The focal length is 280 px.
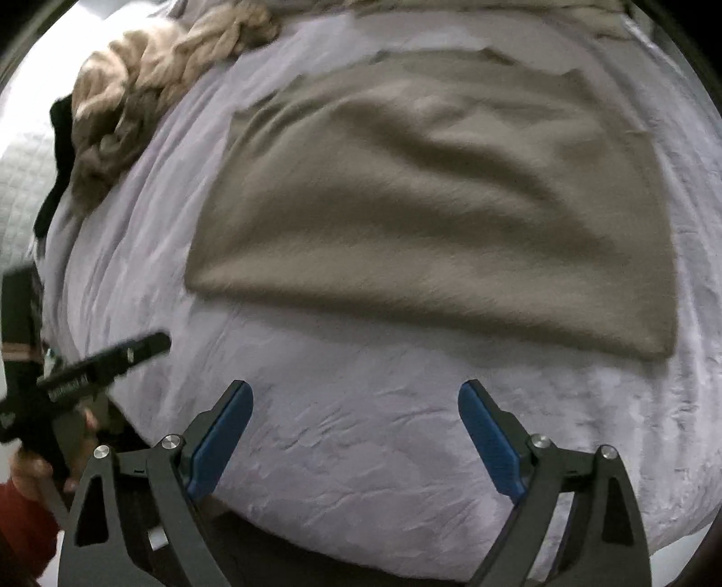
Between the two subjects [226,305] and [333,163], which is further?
[226,305]

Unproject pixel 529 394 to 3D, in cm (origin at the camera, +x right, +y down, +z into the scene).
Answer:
(10.4, 5.2, 13.4)

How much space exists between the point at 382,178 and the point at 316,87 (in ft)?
0.572

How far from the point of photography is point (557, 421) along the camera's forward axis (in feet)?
0.408

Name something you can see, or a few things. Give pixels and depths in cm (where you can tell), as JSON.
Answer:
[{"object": "red sleeve", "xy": [19, 524]}, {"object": "taupe fuzzy garment", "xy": [433, 211], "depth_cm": 16.7}]

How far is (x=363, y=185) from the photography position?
178 millimetres

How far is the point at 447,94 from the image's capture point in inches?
7.27

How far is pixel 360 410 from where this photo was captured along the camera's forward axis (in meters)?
0.163

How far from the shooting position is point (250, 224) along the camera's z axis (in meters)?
0.214

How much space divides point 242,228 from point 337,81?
0.191 metres

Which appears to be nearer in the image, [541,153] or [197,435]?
[197,435]

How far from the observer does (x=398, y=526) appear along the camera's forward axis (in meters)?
0.139

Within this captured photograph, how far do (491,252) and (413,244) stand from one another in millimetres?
51

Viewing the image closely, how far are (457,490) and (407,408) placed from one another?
64mm

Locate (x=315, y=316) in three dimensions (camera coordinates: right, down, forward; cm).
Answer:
(-2.4, 0.7, 18.3)

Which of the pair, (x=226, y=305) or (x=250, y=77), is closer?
(x=226, y=305)

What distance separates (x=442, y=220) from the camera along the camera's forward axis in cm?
16.7

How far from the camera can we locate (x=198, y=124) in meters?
0.301
